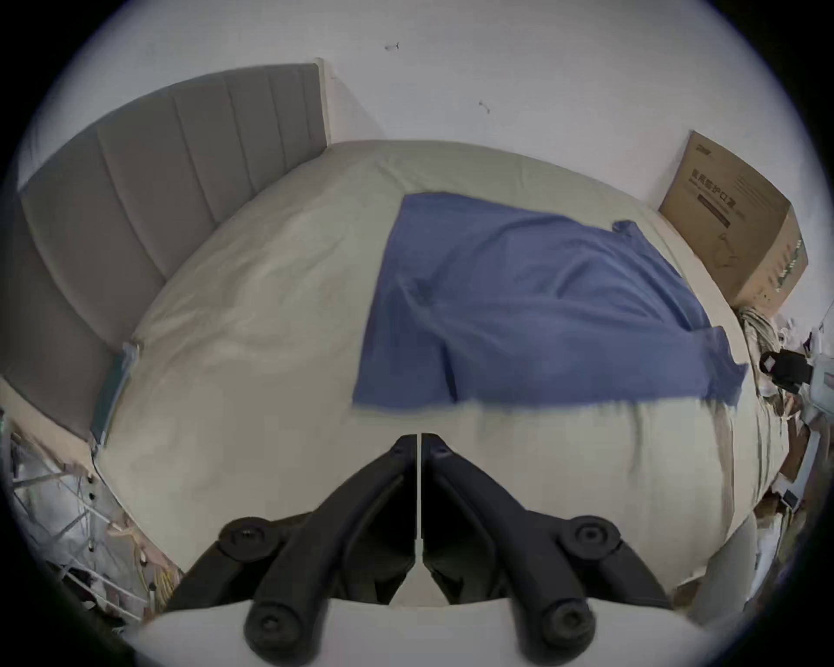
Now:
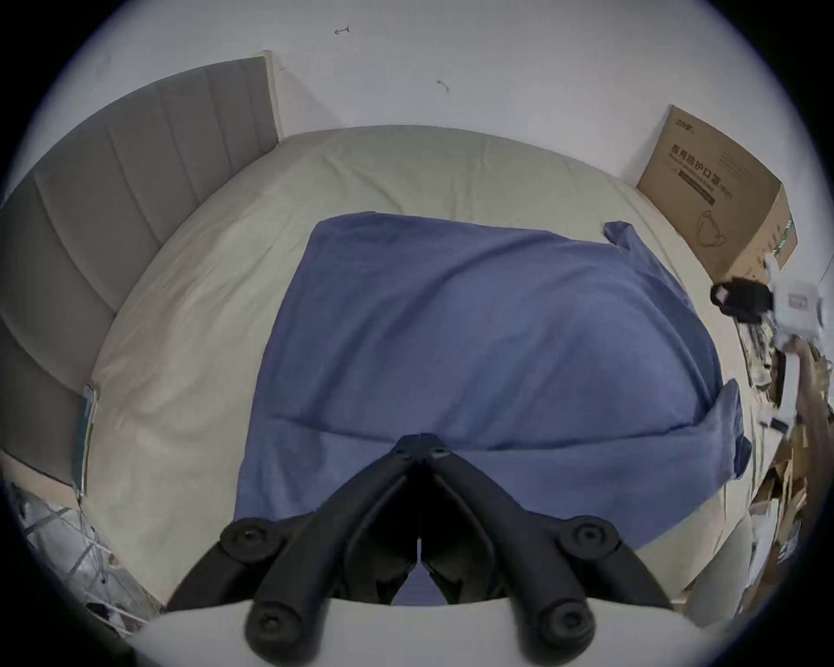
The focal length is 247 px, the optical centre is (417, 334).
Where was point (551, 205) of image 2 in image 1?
[581, 220]
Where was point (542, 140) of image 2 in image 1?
[571, 161]
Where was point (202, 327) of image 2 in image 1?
[279, 293]
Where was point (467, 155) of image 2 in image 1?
[507, 172]
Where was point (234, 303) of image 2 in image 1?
[313, 275]
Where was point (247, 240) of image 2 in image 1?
[318, 227]
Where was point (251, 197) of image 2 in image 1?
[314, 192]
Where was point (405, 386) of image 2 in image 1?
[475, 346]
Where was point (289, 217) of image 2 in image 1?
[358, 212]
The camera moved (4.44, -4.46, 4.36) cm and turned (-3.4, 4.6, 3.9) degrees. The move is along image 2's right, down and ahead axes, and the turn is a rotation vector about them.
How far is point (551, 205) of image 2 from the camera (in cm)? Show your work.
Same point in image 1: (581, 220)
Lens distortion: too large to triangulate
Depth ≈ 36.7 cm
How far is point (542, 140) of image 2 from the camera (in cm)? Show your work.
Same point in image 1: (571, 161)
Lens distortion: too large to triangulate
Depth ≈ 64.6 cm
